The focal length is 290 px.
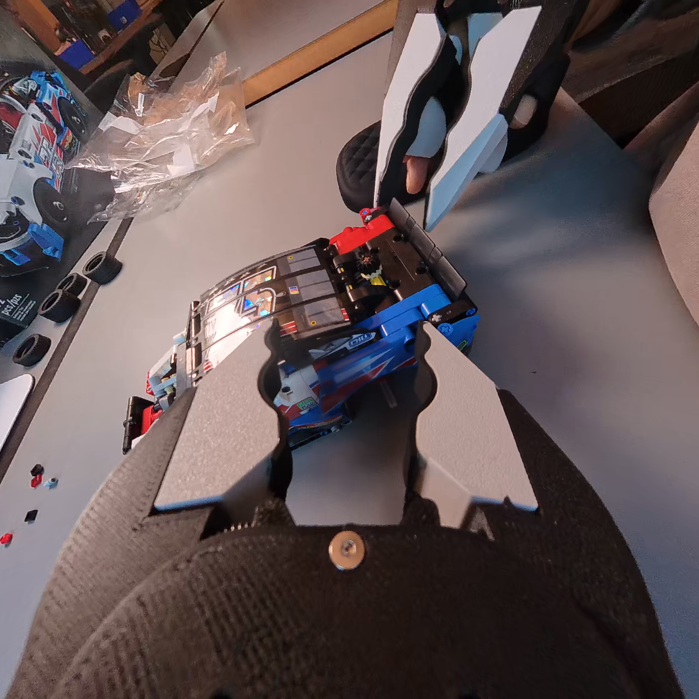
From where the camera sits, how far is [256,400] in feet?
0.283

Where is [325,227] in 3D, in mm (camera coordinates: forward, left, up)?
(292, 24, 121)

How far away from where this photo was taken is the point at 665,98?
0.932 feet

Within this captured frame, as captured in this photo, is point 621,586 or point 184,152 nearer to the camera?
point 621,586

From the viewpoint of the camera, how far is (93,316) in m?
0.379

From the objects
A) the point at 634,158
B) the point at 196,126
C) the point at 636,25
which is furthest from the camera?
the point at 636,25

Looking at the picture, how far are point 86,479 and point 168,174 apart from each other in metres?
0.444

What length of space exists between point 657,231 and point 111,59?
3.523 metres

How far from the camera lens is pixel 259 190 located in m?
0.377

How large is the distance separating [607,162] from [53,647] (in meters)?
0.331

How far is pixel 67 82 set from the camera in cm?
46.7

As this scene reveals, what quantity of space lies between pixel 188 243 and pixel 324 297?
31.3 centimetres

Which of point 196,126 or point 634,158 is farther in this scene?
point 196,126

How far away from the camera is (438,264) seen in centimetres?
15.9

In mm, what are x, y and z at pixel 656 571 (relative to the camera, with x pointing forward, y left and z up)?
(114, -120, -86)

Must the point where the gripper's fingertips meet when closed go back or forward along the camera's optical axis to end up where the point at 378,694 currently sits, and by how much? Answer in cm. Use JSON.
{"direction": "back", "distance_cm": 11.6}

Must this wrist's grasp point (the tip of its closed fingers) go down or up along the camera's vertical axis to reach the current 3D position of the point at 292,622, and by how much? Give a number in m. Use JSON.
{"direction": "down", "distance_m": 0.054}

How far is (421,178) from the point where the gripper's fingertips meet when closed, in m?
0.149

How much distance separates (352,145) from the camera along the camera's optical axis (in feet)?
1.004

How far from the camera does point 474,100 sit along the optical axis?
6.04 inches

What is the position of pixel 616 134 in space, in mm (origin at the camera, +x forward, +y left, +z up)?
(286, -261, 210)

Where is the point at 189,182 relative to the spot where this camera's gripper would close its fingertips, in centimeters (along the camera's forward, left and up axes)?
(31.4, 25.5, 25.1)

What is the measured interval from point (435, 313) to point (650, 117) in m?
0.347

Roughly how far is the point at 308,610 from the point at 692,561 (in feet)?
0.521

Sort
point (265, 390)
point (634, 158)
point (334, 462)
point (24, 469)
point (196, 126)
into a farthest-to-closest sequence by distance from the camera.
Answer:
point (196, 126) > point (24, 469) > point (634, 158) > point (334, 462) > point (265, 390)

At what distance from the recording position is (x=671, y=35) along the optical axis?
1228 mm

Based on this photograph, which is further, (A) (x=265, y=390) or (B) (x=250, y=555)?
(A) (x=265, y=390)
